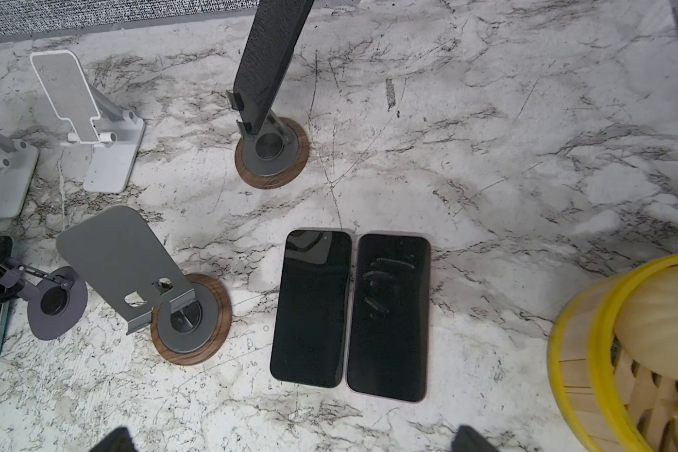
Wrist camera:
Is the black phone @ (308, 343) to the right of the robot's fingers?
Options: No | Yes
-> Yes
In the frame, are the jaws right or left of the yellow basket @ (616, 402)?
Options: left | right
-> left
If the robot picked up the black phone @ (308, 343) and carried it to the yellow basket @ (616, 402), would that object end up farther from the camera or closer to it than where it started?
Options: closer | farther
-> closer
